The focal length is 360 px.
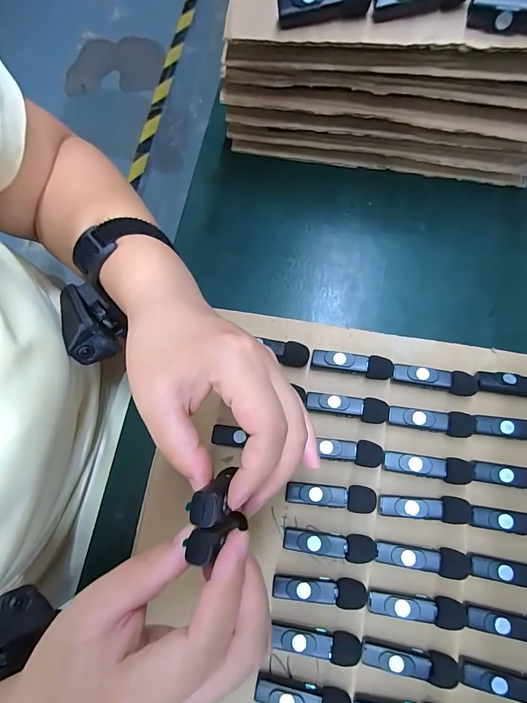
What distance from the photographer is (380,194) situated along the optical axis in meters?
0.36

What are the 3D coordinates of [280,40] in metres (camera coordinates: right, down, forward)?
(0.014, -0.222, 0.280)

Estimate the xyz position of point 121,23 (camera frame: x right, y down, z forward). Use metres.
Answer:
(-0.523, -1.228, 1.535)

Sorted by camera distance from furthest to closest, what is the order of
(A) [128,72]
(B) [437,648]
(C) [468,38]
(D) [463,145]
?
(A) [128,72]
(D) [463,145]
(C) [468,38]
(B) [437,648]

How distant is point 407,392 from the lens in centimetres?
27.8

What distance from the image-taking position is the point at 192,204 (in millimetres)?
383

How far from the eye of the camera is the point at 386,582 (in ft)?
0.78

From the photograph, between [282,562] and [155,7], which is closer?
[282,562]

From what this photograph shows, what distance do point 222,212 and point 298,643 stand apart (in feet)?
1.22

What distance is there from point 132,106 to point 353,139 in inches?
51.28

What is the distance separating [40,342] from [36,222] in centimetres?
12.3

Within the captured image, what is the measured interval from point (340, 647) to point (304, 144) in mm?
431

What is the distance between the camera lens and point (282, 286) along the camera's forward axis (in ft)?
1.14

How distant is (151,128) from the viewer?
1.33m

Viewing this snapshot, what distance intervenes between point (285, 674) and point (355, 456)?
0.519 feet

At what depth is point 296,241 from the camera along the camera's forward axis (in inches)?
14.19

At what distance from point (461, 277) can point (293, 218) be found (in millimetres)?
172

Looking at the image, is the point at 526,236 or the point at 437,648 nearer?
the point at 437,648

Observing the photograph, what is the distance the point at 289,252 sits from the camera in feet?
1.17

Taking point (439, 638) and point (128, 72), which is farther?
point (128, 72)

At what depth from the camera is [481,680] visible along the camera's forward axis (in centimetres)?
20.7

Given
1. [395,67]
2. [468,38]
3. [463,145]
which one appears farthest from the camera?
[463,145]

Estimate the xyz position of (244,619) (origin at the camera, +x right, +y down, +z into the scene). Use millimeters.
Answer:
(-8, 117, 146)
